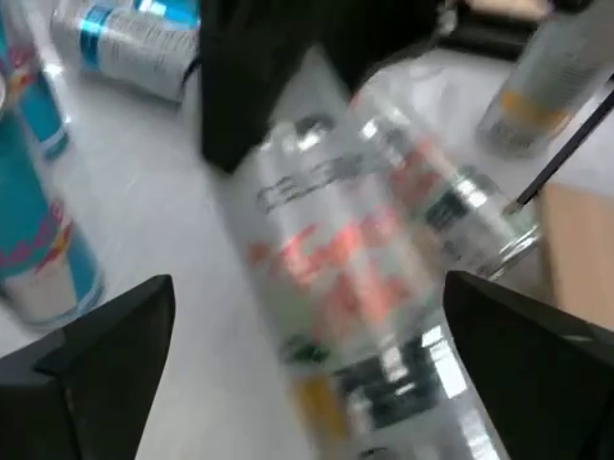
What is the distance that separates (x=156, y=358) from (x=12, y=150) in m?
0.098

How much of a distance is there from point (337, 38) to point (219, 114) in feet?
0.248

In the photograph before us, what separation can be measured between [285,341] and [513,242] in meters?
0.165

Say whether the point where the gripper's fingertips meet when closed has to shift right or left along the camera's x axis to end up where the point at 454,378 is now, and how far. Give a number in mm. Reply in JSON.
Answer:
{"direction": "right", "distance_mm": 37}

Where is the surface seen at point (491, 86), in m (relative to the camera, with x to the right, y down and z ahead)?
(0.174, -0.137, 0.410)

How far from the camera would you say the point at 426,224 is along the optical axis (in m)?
0.247

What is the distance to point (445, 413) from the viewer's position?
0.106 meters

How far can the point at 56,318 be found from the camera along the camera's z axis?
203 millimetres

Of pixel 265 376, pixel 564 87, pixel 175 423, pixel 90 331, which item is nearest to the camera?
pixel 90 331

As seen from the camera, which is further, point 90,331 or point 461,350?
point 461,350

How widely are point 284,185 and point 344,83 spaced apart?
0.245 ft

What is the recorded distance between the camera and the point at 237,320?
0.237m

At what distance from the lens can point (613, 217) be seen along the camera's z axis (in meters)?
0.264

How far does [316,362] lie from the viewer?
11.0 cm

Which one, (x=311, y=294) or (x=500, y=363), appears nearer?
(x=500, y=363)

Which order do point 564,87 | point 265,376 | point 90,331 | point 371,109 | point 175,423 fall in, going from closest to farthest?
point 90,331 → point 175,423 → point 265,376 → point 371,109 → point 564,87

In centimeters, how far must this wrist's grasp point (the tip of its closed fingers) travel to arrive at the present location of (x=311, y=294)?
0.2

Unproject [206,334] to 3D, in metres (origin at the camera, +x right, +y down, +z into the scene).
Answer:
(-0.057, 0.059, 0.230)

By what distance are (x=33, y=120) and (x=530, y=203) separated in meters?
0.328

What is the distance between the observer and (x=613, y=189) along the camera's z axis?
347 mm

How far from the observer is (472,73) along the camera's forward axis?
418mm

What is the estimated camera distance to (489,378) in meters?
0.093

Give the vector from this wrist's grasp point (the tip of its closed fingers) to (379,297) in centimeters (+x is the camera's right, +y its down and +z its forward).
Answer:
(1.8, -0.1, 0.1)

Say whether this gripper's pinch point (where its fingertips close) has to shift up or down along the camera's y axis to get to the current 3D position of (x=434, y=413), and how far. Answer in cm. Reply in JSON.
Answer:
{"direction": "down", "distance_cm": 2.8}

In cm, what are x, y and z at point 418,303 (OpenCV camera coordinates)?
(2.9, 1.9, 11.2)

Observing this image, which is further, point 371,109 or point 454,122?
point 454,122
